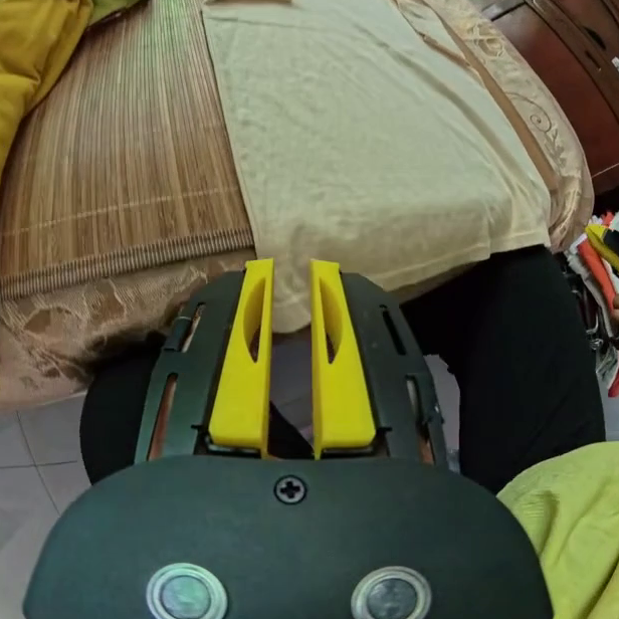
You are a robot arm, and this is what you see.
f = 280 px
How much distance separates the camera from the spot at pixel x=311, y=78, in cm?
28
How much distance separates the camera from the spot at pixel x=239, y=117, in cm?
24
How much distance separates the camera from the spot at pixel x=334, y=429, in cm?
7
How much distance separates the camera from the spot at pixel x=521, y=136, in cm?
54
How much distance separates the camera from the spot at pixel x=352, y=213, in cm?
28
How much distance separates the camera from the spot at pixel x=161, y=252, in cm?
20
